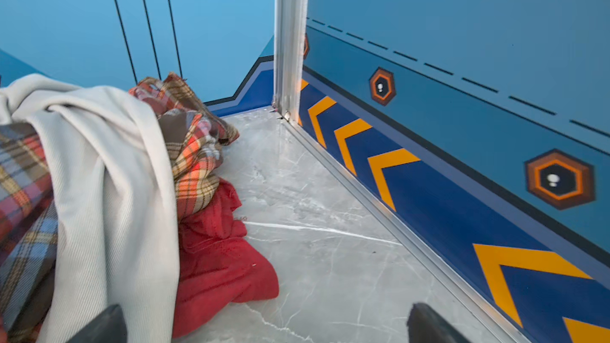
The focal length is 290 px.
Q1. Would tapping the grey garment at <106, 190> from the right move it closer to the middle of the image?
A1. no

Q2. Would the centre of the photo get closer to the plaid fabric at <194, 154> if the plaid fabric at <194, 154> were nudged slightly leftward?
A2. no

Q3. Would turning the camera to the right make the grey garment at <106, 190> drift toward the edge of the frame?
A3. yes

